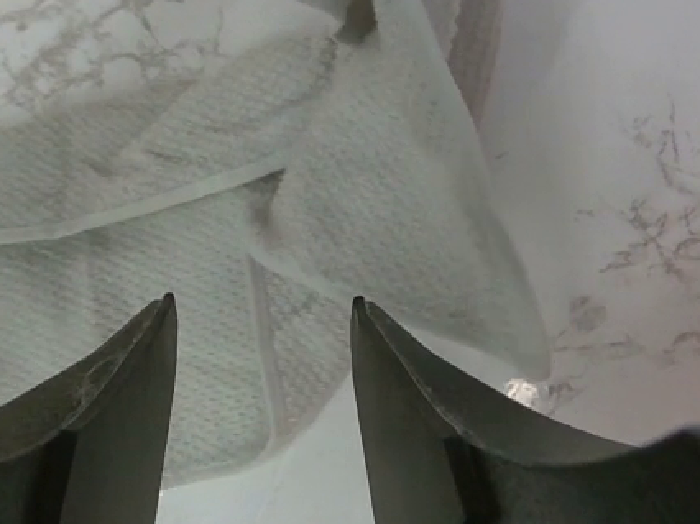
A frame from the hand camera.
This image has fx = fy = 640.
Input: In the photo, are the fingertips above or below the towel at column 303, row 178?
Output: below
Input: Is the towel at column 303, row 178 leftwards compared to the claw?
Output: no
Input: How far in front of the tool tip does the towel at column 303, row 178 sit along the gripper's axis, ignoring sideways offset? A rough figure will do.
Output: 9 centimeters
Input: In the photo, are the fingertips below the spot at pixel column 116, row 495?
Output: no
